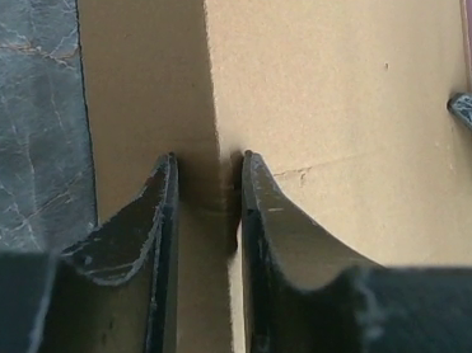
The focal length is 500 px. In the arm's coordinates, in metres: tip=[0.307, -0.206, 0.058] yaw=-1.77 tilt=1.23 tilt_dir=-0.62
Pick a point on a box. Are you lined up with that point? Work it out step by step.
Box: at (244, 26)
Where the gripper would land, going straight down: (110, 170)
Gap right in the picture ≈ 0.003 m
Gap up in the picture ≈ 0.041 m
Picture right, in the arm's axes = (cos(yaw), sin(yaw)) = (cos(-1.77), sin(-1.77)) = (-0.198, -0.980)
Picture up, in the arm's axes = (-sin(yaw), cos(yaw)) = (0.980, -0.198)
Move = gap right × picture right + gap up × picture up = 0.003 × (-0.198, -0.980) + 0.041 × (0.980, -0.198) = (0.040, -0.011) m
New position = tip + move = (0.307, -0.206) + (0.040, -0.011) = (0.347, -0.217) m
Distance to move = √(0.040² + (-0.011)²) = 0.041 m
Lined up (within 0.02 m)? 0.041 ≥ 0.02, so no
